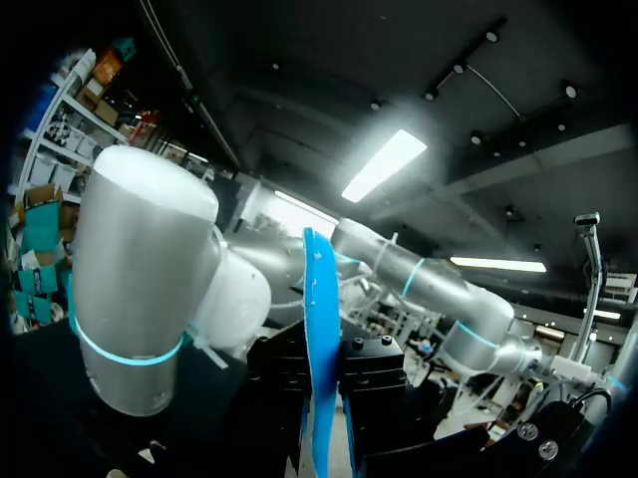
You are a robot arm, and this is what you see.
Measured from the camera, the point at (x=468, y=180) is 1.985 meters away.
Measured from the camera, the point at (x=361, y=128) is 2.489 meters away.
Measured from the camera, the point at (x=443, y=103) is 1.500 meters away.
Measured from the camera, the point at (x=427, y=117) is 1.787 meters away.
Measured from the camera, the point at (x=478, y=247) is 3.560 meters away.
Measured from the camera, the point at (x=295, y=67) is 1.854 meters away.
